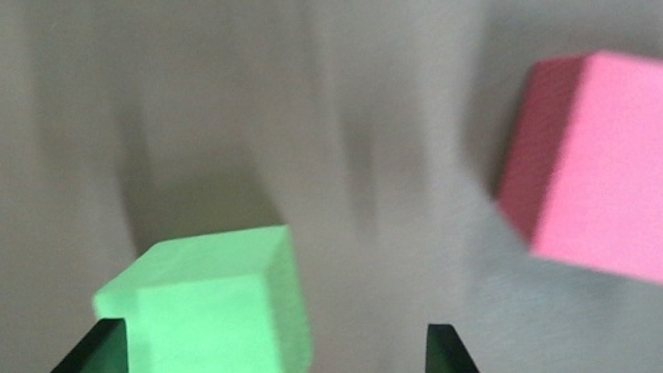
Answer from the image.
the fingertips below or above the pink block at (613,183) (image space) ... Below.
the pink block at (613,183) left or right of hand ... Right.
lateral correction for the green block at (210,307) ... Left.
